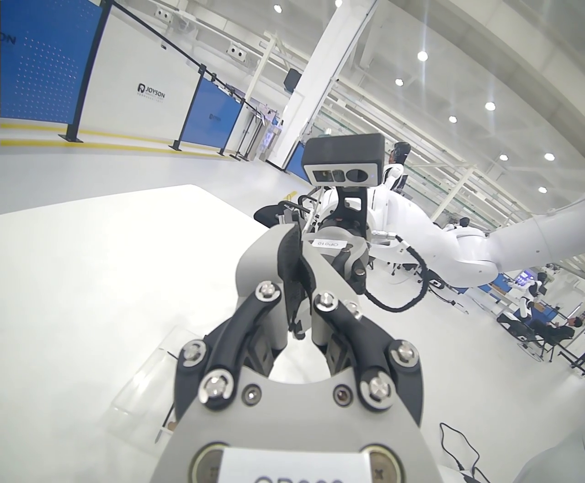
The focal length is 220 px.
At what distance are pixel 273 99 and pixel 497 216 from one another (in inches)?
230.16

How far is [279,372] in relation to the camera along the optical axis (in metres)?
0.296

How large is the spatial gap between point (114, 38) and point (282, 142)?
11.975 ft

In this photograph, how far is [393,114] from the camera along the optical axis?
4.981 metres

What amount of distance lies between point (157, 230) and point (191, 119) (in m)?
3.323

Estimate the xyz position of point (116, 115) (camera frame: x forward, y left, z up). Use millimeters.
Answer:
(2048, 1802, 1256)

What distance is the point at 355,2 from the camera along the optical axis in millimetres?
3815

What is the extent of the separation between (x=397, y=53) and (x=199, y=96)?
12.851ft

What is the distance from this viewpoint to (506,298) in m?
3.976

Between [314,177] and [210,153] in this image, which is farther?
[210,153]

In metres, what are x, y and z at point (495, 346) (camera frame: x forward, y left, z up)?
(2.685, -2.592, -1.380)

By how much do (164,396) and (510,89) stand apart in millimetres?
5773

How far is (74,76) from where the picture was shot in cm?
152.5

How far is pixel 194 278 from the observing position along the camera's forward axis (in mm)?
361

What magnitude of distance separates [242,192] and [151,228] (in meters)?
2.695

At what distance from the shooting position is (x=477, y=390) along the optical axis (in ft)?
5.642

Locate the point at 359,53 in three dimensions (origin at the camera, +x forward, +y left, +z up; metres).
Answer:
(4.656, -1.380, 4.178)

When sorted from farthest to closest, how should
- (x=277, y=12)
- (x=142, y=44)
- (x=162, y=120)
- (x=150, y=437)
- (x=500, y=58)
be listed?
1. (x=277, y=12)
2. (x=500, y=58)
3. (x=162, y=120)
4. (x=142, y=44)
5. (x=150, y=437)

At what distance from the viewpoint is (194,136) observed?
3247 mm

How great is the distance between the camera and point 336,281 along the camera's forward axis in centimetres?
10.3

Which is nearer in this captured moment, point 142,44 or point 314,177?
point 314,177

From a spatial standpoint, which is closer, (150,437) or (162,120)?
(150,437)

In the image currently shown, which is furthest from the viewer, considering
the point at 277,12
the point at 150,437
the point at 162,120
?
the point at 277,12
